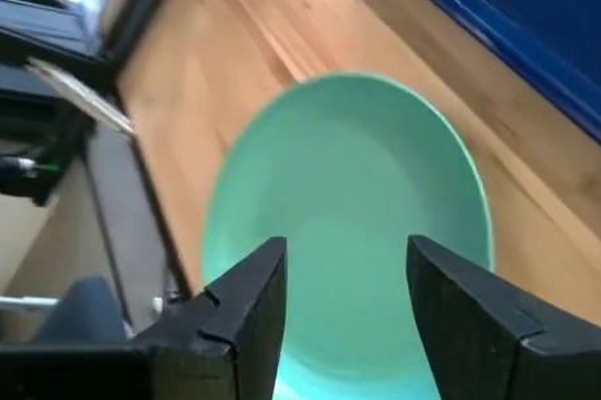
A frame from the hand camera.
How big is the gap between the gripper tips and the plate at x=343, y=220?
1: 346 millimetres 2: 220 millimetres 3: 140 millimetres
2
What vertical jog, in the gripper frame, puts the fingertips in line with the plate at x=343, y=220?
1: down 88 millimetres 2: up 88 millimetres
1
